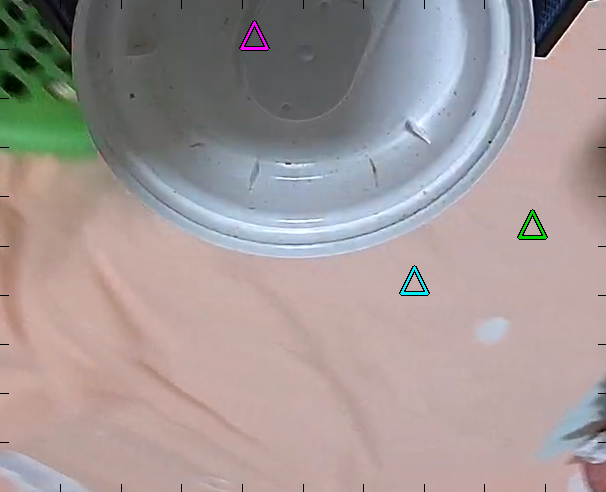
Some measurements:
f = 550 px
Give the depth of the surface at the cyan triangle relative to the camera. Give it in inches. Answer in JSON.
{"answer_in": 9.1}
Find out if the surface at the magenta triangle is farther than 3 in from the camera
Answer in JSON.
{"answer": true}
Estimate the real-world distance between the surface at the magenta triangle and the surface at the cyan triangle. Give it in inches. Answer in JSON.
{"answer_in": 6.0}
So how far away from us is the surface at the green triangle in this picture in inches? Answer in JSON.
{"answer_in": 8.7}
